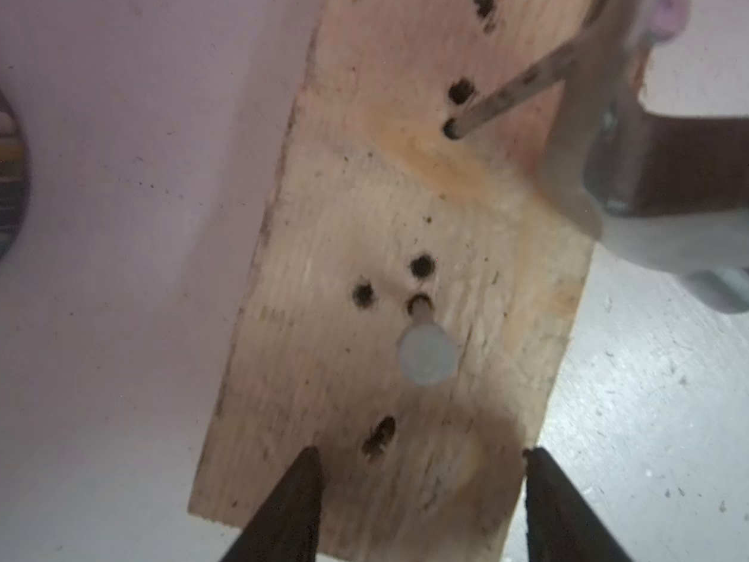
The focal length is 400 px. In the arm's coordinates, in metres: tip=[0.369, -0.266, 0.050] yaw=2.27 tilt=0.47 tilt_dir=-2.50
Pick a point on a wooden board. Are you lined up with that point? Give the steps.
Wooden board: at (385, 194)
Going straight down, the gripper lands at: (420, 460)
Error right in the image ≈ -0.008 m
Error up in the image ≈ 0.062 m
Image right, in the arm's axes = (cos(yaw), sin(yaw)) = (cos(2.27), sin(2.27)) = (-0.644, 0.765)
Image up, in the arm's axes = (-sin(yaw), cos(yaw)) = (-0.765, -0.644)
Move = error right · image right + error up · image up = -0.008 · (-0.644, 0.765) + 0.062 · (-0.765, -0.644) = (-0.042, -0.046) m
Goal = tip + move = (0.369, -0.266) + (-0.042, -0.046) = (0.327, -0.312) m
Distance to move = √((-0.042)² + (-0.046)²) = 0.062 m
Lined up (within 0.02 m)? 0.062 ≥ 0.02, so no
